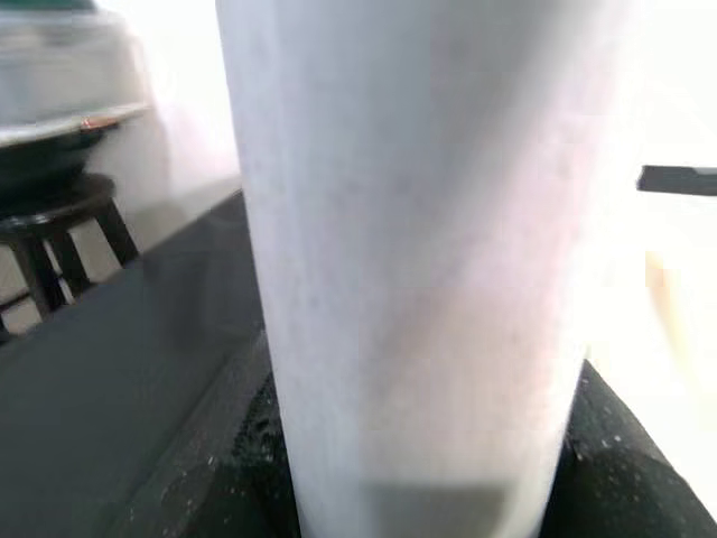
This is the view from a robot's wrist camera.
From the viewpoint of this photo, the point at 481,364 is 5 centimeters away.
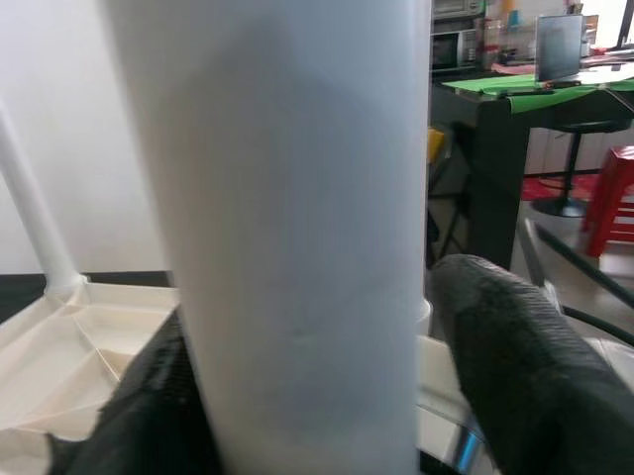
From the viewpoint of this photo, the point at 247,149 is 6 centimeters away.
